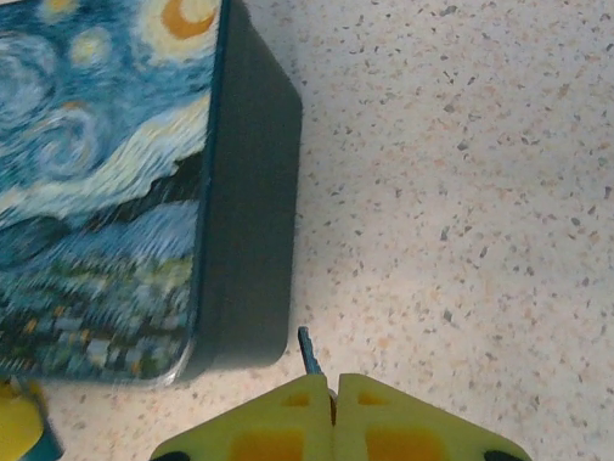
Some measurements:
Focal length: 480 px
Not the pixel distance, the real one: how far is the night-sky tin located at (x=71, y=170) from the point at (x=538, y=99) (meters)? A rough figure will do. 0.17 m
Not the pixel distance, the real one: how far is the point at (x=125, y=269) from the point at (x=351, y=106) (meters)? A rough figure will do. 0.12 m
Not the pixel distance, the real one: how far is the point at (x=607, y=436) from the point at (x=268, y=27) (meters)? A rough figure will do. 0.22 m
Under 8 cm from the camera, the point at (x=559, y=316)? no
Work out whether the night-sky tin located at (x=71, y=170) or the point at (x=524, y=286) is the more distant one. the point at (x=524, y=286)
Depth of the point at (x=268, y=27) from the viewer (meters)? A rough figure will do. 0.23 m
